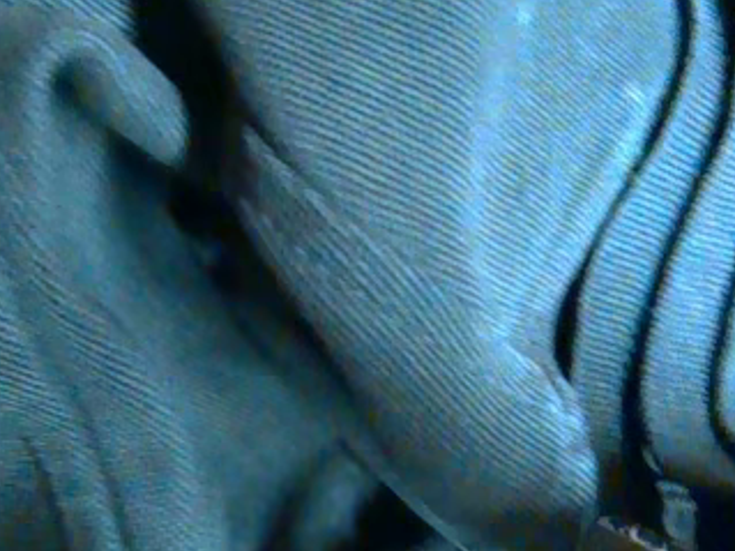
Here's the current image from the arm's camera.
Q: quick q: point (648, 330) farther from cam than point (35, 263)? Format: JSON
A: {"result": true}
Q: How far away does point (84, 234) sit from the point where this was shot (millimeters)? Format: JSON
A: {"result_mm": 82}
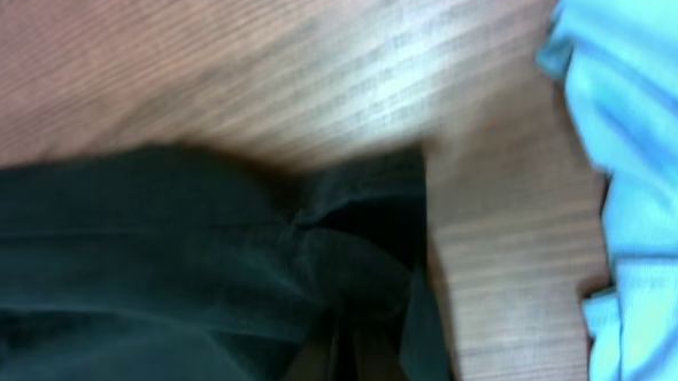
Q: quick q: point (490, 264) farther from cam than point (613, 140)? Format: JSON
A: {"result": true}
Q: How far away does point (603, 22) sit from the point where this was shot (millimeters)? Format: JSON
A: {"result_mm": 140}
